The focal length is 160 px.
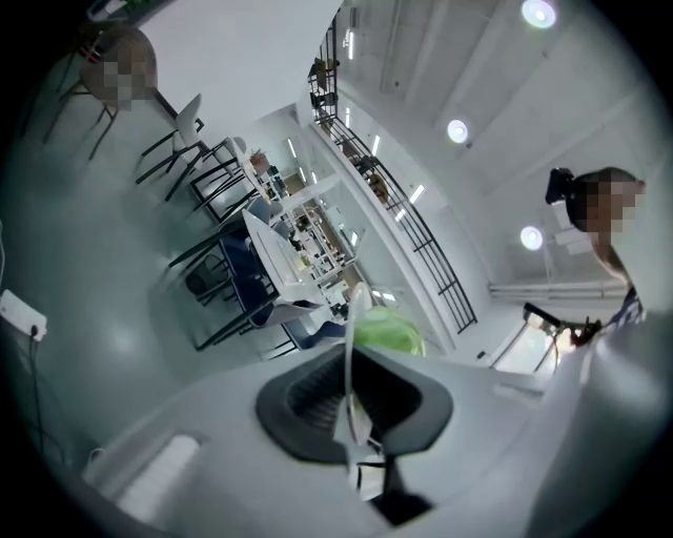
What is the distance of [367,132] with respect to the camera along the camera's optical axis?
15.627 feet

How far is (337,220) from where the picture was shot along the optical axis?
3923 millimetres

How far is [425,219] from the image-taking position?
4.136 metres

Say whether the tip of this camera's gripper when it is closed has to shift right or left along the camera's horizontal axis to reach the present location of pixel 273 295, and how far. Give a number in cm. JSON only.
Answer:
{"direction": "left", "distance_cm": 41.5}

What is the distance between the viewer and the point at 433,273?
3853 mm

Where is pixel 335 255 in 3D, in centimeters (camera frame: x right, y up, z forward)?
(-20.7, 29.4, 391.1)

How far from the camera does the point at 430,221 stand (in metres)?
4.126

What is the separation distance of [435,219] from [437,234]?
499 mm

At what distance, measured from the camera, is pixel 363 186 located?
381.5 centimetres

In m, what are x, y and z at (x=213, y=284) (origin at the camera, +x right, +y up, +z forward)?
(-1.061, -0.135, 1.074)

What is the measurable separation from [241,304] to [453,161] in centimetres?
572.6

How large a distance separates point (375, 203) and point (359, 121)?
12.751 feet

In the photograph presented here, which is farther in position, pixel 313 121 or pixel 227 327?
pixel 313 121

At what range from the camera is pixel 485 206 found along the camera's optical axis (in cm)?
345.3

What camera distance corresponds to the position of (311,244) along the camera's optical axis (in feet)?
12.803

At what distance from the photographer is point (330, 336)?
55.34 inches

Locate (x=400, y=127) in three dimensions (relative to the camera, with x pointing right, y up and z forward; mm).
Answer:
(1843, 4651, 4070)

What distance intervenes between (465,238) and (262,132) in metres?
7.325

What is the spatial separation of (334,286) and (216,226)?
16.851ft

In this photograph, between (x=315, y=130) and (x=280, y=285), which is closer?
(x=280, y=285)

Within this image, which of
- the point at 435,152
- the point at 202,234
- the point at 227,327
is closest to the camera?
the point at 227,327

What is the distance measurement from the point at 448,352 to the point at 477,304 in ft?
5.632

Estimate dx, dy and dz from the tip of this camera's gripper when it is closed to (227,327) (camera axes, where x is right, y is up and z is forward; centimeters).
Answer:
(-71.1, -30.7, 68.6)

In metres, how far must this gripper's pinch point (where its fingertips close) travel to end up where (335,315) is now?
6.591

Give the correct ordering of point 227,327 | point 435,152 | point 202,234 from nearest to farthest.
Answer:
point 227,327 < point 202,234 < point 435,152

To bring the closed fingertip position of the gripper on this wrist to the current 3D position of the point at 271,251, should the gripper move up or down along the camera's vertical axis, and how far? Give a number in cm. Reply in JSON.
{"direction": "up", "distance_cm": 15.9}

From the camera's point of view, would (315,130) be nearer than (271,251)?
No
